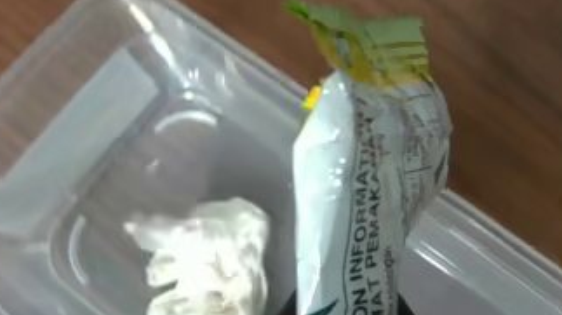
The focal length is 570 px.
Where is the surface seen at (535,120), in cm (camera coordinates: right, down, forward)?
(14.1, -2.0, 30.0)

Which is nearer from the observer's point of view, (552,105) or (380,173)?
(380,173)

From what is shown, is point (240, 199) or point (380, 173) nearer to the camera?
point (380, 173)

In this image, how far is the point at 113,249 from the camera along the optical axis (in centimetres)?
29.0

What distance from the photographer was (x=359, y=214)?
73 mm

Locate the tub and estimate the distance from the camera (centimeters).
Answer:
[0, 138], 21.1 centimeters

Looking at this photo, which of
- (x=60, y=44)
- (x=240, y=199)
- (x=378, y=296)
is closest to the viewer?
(x=378, y=296)

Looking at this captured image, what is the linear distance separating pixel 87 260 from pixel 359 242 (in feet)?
0.799

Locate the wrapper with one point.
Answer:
(364, 221)

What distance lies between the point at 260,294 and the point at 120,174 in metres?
0.097

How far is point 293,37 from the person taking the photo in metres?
0.314

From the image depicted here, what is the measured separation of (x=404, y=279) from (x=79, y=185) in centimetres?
16.9

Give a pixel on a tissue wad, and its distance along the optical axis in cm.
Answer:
(197, 265), 25.6 cm

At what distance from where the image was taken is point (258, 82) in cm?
30.5

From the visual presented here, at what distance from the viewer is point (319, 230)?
7.2 cm

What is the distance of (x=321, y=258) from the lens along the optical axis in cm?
7.1

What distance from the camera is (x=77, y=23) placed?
207 mm

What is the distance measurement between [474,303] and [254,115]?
14.7 centimetres

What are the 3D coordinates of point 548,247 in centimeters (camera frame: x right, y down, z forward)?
(14.0, 4.8, 28.6)

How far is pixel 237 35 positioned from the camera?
0.315 m
